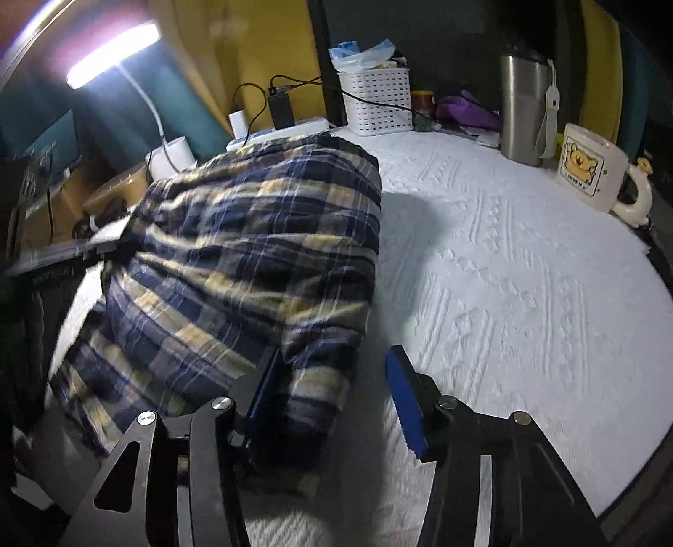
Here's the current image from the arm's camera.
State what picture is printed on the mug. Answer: A yellow cartoon bear
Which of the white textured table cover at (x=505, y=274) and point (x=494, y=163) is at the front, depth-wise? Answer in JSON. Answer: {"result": "white textured table cover at (x=505, y=274)"}
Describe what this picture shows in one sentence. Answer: A robot gripper is held over a table with a white textured cover, next to a large piece of plaid fabric, with a lit lamp, a basket, a tumbler and a mug towards the back.
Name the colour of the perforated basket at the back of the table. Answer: White
